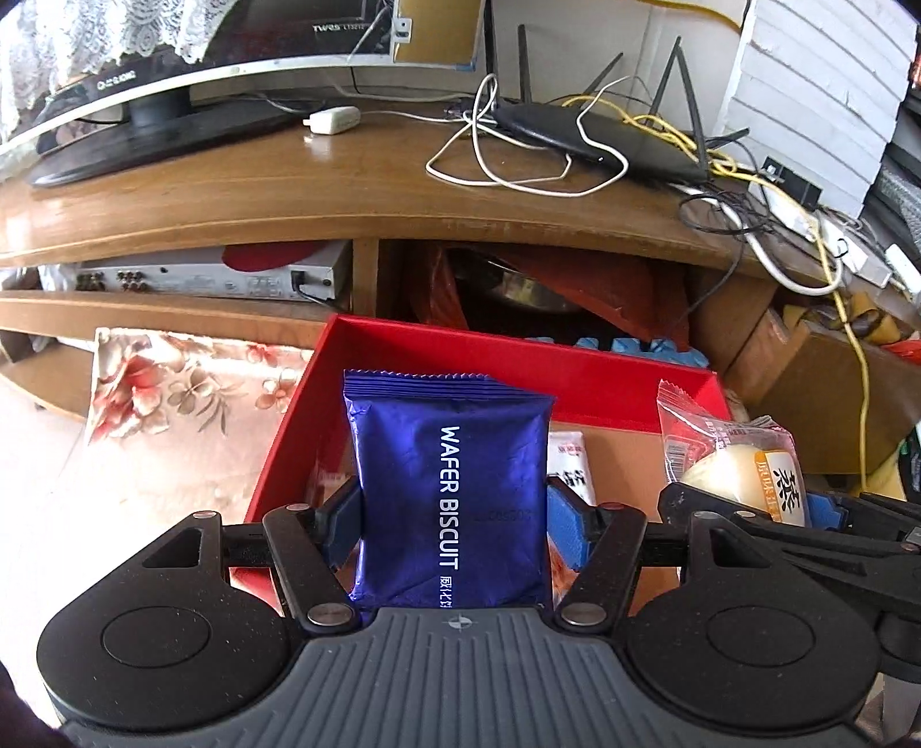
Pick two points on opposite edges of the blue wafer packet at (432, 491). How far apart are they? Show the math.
Actual span: about 6.0 cm
Endpoints: (362, 491), (545, 491)
Apparent span = 545 - 362 = 183 px
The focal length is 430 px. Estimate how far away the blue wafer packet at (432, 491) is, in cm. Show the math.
Depth = focal length * actual span / apparent span = 430 * 6.0 / 183 = 14.1 cm
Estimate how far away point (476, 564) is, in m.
0.130
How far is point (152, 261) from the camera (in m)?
0.321
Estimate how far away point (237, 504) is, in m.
0.250
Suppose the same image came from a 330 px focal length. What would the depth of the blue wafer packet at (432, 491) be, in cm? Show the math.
Depth = focal length * actual span / apparent span = 330 * 6.0 / 183 = 10.8 cm
